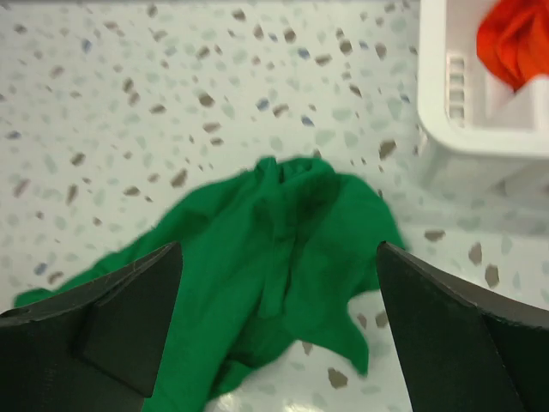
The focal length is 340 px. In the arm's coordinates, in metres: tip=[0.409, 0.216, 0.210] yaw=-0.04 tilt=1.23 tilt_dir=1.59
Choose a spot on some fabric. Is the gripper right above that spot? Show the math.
Fabric: pixel (279, 239)
Where the gripper would land: (312, 294)
Gap right in the image: about -0.029 m
Gap up in the image: about 0.050 m
Image right, in the arm's axes = (cos(yaw), sin(yaw)) = (cos(-0.04), sin(-0.04)) = (0.999, -0.040)
Image up, in the arm's axes = (-sin(yaw), cos(yaw)) = (0.040, 0.999)
Move = gap right * image right + gap up * image up = -0.029 * (0.999, -0.040) + 0.050 * (0.040, 0.999) = (-0.027, 0.051) m
Goal = tip + move = (0.409, 0.216) + (-0.027, 0.051) = (0.382, 0.267) m
Length of the move = sqrt((-0.027)^2 + 0.051^2) = 0.058 m
Lined up (within 0.02 m)? 0.058 >= 0.02, so no
